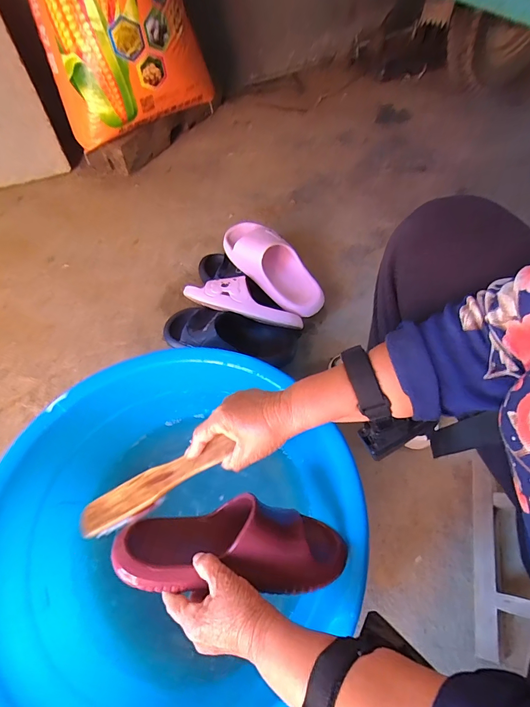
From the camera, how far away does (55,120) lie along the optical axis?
97.7cm

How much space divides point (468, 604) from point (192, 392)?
50.7cm

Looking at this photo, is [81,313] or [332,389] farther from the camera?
[81,313]

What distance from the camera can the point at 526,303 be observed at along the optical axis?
0.25 m

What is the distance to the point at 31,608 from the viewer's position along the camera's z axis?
1.420ft

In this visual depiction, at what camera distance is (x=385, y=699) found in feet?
0.73

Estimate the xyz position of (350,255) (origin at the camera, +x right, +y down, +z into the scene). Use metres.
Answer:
(0.210, -0.239, 0.894)

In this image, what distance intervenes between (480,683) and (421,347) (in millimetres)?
228

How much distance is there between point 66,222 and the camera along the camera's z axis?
0.94 metres

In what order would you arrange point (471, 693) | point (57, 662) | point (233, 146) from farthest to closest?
point (233, 146) > point (57, 662) > point (471, 693)

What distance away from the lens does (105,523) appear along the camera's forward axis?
1.340ft

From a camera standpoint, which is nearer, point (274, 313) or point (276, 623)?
point (276, 623)

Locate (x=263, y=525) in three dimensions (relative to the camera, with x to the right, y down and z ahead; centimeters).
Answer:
(-0.2, 18.0, 37.6)

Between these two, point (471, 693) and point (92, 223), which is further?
point (92, 223)

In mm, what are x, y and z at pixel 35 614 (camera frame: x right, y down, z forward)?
(-274, 312, 431)

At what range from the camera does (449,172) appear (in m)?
1.13

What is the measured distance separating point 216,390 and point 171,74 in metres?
0.82

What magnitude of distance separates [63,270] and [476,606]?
1.03m

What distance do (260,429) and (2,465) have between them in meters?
0.36

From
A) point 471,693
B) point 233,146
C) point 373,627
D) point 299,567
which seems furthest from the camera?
point 233,146

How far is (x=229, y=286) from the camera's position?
700mm

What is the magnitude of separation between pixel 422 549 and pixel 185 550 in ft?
1.21

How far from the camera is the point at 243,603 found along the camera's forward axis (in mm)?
318
